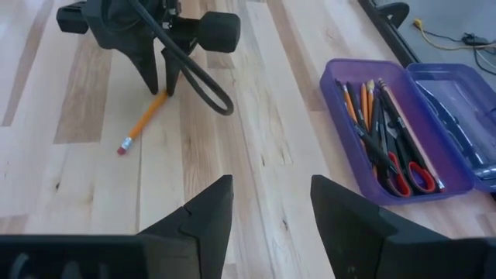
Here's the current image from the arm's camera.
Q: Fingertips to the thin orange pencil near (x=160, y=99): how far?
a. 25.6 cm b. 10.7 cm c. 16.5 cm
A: a
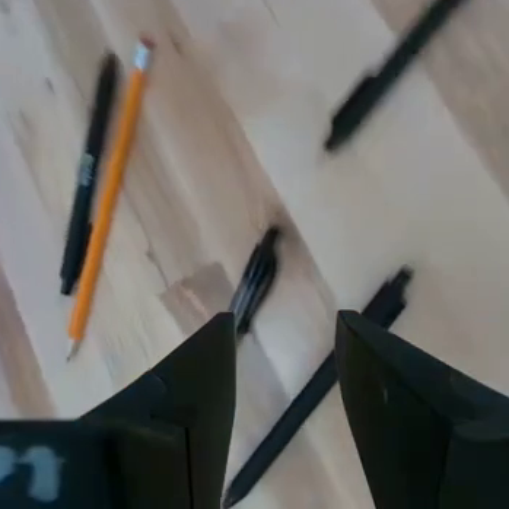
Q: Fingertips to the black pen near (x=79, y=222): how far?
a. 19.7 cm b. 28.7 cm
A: a
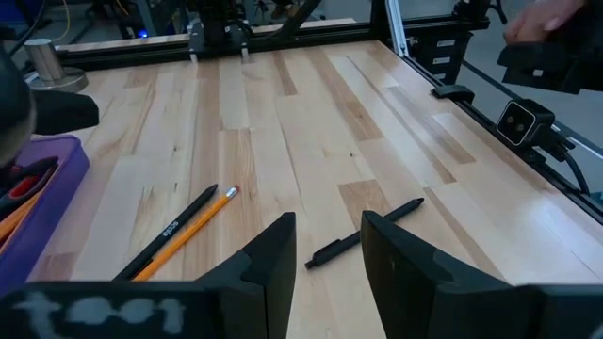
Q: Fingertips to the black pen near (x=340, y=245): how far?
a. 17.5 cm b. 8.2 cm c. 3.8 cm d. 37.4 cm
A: a
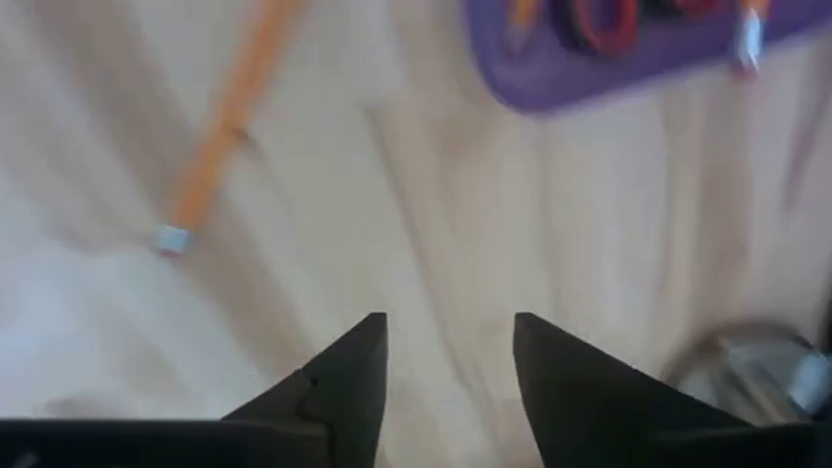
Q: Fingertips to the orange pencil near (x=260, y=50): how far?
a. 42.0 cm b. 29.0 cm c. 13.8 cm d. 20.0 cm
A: c
